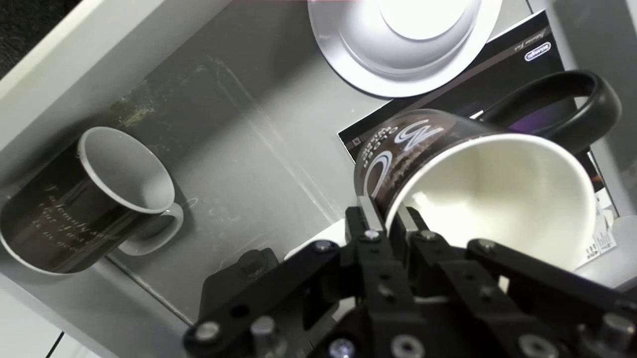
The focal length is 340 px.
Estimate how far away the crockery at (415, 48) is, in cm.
30.4
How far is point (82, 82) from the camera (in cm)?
19.6
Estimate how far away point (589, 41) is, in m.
0.29
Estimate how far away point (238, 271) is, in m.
0.35
